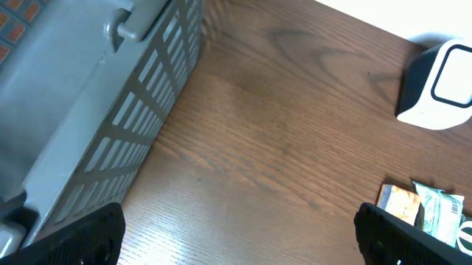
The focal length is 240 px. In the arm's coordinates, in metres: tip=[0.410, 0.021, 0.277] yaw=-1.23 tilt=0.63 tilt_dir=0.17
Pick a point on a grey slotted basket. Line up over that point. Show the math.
Grey slotted basket: at (96, 185)
Where the gripper would land: (215, 184)
Error right in the image: about -0.100 m
Error up in the image: about 0.007 m
Image right, in the arm's axes = (cos(yaw), sin(yaw)) = (cos(-1.23), sin(-1.23)) = (0.334, -0.942)
Image up, in the arm's axes = (-sin(yaw), cos(yaw)) = (0.942, 0.334)
Move = error right * image right + error up * image up = -0.100 * (0.334, -0.942) + 0.007 * (0.942, 0.334) = (-0.027, 0.097) m
Goal = tip + move = (0.410, 0.021) + (-0.027, 0.097) = (0.383, 0.118) m
Distance to move = sqrt((-0.027)^2 + 0.097^2) = 0.101 m
Already lined up (within 0.02 m)? 0.101 >= 0.02, so no
